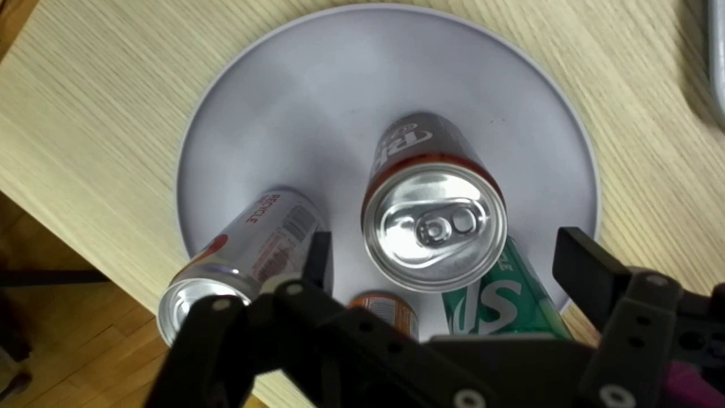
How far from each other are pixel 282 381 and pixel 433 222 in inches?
9.95

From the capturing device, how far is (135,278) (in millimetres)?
315

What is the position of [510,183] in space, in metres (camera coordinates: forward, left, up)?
(0.254, -0.088, 0.009)

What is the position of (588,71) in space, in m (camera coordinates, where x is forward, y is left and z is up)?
(0.228, -0.122, 0.071)

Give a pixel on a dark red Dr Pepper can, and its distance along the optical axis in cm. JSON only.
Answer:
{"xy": [433, 226], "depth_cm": 15.7}

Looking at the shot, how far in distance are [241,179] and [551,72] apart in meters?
0.197

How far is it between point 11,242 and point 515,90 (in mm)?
1515

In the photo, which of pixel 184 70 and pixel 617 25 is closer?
pixel 617 25

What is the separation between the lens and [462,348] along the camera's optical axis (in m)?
0.090

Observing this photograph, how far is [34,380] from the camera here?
4.760 ft

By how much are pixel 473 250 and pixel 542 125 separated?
0.113 m

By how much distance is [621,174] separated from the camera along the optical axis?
0.815 feet

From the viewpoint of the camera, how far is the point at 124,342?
4.389ft

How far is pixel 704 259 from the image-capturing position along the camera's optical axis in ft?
0.866

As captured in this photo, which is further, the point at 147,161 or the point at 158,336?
the point at 158,336

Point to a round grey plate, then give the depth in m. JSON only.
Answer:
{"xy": [340, 62], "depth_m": 0.234}

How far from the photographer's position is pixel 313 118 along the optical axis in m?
0.250

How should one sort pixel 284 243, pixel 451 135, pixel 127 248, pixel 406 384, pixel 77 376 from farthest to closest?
pixel 77 376 → pixel 127 248 → pixel 284 243 → pixel 451 135 → pixel 406 384

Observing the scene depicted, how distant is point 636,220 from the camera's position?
25.8 centimetres
